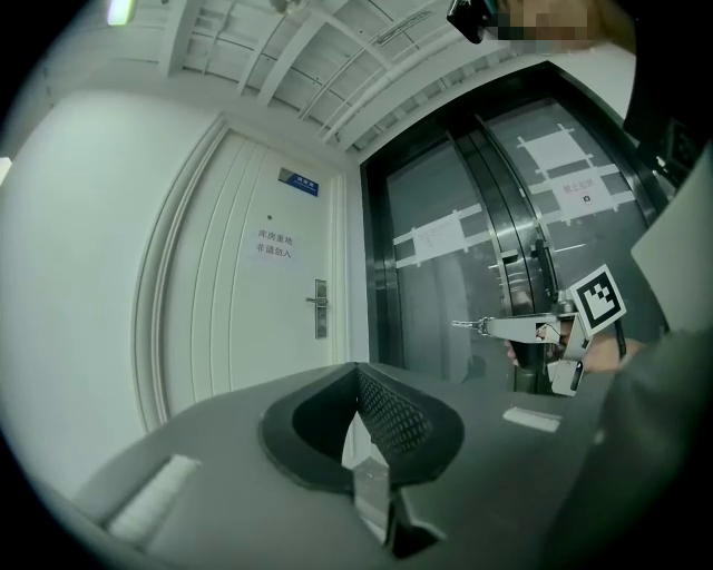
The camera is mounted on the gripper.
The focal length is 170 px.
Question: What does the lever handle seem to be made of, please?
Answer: It seems to be made of metal.

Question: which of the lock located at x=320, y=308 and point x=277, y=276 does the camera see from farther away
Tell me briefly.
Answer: Farther: the lock located at x=320, y=308

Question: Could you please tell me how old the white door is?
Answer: Can't tell from the photo.

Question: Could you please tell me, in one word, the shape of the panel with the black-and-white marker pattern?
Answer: Square

